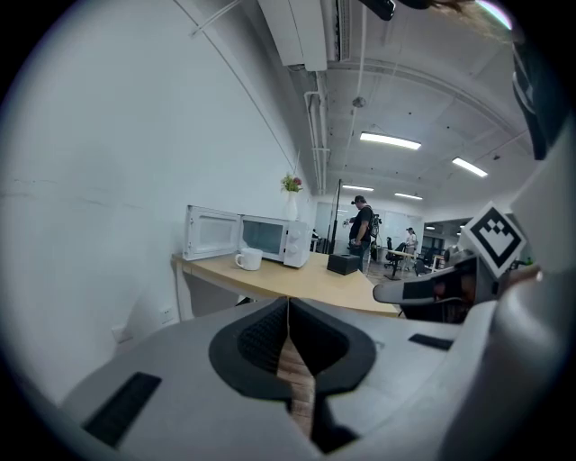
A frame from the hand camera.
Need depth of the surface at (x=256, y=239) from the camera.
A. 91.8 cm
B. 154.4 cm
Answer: A
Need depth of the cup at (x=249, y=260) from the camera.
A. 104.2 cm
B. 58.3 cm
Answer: B
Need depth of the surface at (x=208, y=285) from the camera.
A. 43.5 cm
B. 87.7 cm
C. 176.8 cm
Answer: B
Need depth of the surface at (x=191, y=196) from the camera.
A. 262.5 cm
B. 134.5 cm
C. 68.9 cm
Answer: C
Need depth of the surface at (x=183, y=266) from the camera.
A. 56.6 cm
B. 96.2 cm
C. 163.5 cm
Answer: A
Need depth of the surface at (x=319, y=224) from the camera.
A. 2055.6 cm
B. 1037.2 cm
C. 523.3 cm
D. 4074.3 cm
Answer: C
